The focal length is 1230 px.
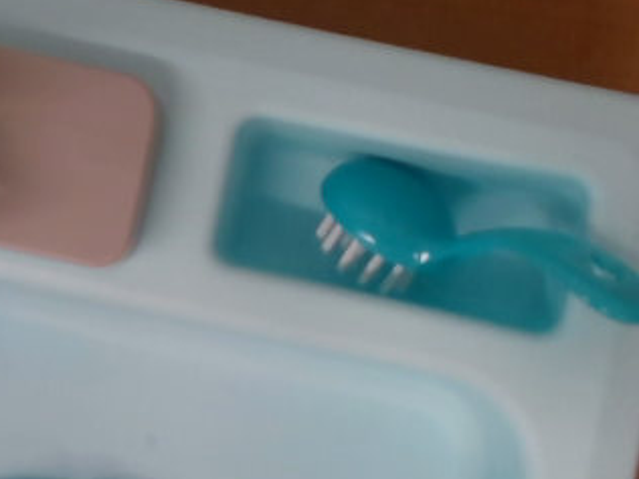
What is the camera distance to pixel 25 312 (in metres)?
0.38

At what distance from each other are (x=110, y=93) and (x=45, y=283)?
0.05 m

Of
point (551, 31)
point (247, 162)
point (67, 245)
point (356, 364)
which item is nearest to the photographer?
point (67, 245)

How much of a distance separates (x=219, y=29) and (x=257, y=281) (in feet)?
0.22

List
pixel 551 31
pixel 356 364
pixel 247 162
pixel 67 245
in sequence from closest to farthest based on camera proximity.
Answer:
1. pixel 67 245
2. pixel 247 162
3. pixel 356 364
4. pixel 551 31

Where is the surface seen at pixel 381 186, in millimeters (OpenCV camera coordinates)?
(17, -14, 337)

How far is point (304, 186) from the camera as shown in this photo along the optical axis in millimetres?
362

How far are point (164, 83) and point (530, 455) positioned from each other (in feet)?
0.44

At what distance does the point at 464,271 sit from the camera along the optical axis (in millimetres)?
351

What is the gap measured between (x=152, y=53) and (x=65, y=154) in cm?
3.7

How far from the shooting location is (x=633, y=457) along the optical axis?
0.32m

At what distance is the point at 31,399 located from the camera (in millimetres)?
383

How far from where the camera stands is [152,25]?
1.055 feet

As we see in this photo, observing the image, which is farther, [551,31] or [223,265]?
[551,31]

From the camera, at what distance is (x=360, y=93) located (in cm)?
32.3

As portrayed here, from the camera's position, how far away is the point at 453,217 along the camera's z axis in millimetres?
353

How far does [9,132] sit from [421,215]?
0.11m

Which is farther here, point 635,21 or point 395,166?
point 635,21

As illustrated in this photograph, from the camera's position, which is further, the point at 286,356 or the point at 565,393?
the point at 286,356

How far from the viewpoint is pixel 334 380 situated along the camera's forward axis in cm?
38.4

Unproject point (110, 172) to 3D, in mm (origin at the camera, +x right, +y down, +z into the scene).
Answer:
(-52, -17, 307)

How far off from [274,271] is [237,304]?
0.68 inches

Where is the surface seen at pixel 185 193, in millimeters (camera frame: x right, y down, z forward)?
(-35, -12, 321)
